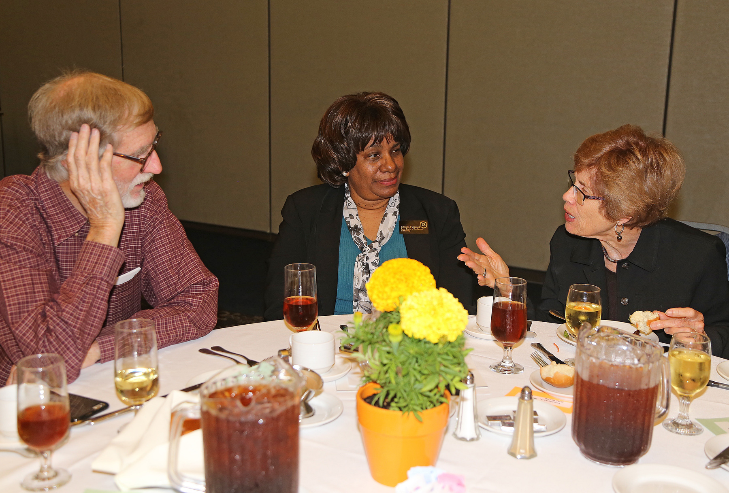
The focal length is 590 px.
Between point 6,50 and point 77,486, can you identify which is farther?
point 6,50

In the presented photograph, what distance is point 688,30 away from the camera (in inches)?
162

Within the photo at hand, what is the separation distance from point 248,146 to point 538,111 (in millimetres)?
3025

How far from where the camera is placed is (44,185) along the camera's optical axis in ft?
5.84

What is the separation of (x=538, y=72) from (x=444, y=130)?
3.00 feet

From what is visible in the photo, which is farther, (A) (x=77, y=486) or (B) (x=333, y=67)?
(B) (x=333, y=67)

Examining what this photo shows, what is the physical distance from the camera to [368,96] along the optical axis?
2.69 metres

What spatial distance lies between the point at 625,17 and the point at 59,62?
664cm

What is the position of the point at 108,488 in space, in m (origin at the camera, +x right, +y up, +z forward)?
(-0.43, -0.41, 1.00)

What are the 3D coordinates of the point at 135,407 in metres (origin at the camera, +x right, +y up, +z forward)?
(-0.49, -0.35, 1.27)

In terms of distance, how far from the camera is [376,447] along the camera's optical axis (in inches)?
40.1

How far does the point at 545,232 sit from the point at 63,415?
14.3ft

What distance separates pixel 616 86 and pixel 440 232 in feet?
8.23

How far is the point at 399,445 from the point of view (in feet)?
3.29

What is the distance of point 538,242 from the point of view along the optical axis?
4.92 metres

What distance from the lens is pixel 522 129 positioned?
4816 mm

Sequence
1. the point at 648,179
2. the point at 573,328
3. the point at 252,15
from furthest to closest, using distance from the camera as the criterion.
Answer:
1. the point at 252,15
2. the point at 648,179
3. the point at 573,328

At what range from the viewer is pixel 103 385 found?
1.43 meters

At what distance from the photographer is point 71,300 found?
153 cm

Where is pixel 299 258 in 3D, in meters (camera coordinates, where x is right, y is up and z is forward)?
(-0.29, -0.05, 2.63)

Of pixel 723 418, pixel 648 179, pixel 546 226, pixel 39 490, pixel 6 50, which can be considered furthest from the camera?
pixel 6 50

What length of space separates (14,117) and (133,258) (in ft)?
24.5

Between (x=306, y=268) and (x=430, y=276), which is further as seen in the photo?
(x=306, y=268)
